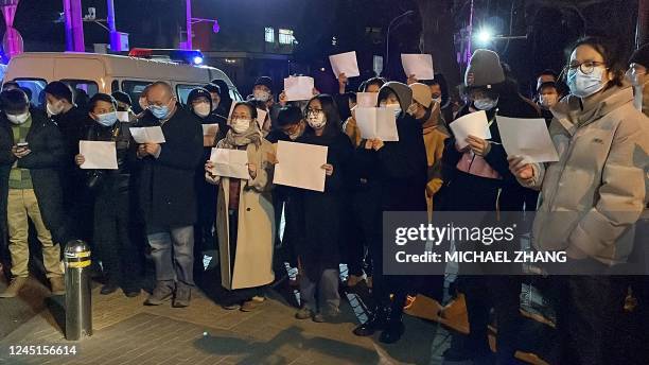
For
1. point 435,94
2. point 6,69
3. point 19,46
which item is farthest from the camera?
point 19,46

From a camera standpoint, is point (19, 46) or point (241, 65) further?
point (241, 65)

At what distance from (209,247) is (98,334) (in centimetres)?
222

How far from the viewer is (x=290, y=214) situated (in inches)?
201

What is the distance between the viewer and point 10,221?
5465 millimetres

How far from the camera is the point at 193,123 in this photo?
5.22 metres

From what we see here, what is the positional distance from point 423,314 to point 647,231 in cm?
218

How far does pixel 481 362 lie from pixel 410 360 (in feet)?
1.73

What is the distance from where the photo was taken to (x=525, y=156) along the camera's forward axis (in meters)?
3.21

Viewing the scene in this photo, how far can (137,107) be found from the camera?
8758mm

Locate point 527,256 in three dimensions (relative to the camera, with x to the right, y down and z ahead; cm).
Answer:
(132, 48, 360)

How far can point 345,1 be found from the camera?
3681cm

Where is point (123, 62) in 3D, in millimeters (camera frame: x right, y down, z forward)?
(-3175, -1902, 8719)

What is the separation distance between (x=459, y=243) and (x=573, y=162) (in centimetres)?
139

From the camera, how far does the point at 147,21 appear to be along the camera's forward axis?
3117 centimetres

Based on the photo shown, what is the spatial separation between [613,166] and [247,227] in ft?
10.3

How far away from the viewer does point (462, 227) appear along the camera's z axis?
418cm

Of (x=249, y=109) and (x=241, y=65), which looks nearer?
(x=249, y=109)

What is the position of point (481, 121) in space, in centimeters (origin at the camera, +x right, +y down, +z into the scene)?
(101, -39, 354)

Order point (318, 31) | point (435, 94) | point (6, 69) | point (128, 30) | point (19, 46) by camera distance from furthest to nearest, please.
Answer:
point (318, 31) > point (128, 30) > point (19, 46) > point (6, 69) > point (435, 94)

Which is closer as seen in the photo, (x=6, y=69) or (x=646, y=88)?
(x=646, y=88)

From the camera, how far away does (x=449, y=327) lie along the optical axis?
4.84 meters

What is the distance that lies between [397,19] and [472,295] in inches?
1267
